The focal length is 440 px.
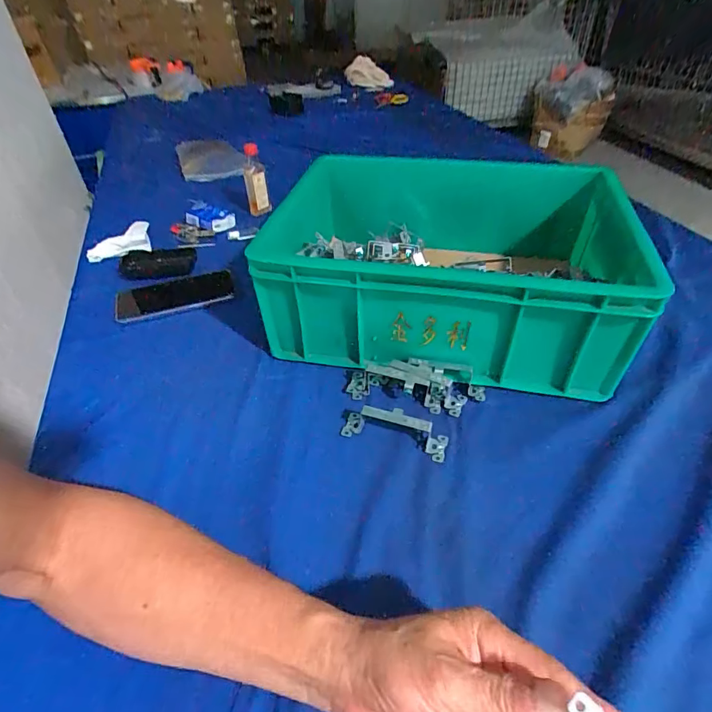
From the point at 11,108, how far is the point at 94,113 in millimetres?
315

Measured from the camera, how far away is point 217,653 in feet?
0.913

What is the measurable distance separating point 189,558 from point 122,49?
2.425 metres

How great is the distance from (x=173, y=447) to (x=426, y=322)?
0.341 m

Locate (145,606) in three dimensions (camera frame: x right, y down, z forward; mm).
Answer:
(-137, 164, 287)

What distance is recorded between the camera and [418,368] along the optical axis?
47.9 cm

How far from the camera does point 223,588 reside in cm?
29.0

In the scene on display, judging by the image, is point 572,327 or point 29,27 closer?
point 572,327

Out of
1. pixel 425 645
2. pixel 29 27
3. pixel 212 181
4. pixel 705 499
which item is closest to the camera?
pixel 425 645

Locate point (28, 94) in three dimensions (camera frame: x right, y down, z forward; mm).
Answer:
(-789, -631, 1061)

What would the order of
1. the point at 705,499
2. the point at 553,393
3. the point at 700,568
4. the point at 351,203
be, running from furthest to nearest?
the point at 351,203
the point at 553,393
the point at 705,499
the point at 700,568

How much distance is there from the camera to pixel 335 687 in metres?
0.253

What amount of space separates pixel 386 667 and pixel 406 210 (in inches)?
23.63

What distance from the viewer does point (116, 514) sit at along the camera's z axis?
314 millimetres

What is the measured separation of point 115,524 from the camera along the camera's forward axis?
1.011ft

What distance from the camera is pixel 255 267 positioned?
0.442 meters

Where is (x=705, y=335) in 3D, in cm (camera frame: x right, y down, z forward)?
(44.2, -2.6, 55.8)

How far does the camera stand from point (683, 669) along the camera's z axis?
0.296 metres

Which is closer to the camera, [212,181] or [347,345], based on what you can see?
[347,345]

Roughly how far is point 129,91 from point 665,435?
5.248 feet

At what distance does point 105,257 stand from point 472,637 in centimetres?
70.8

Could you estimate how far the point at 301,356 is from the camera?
530 millimetres

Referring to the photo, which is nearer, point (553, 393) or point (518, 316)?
point (518, 316)
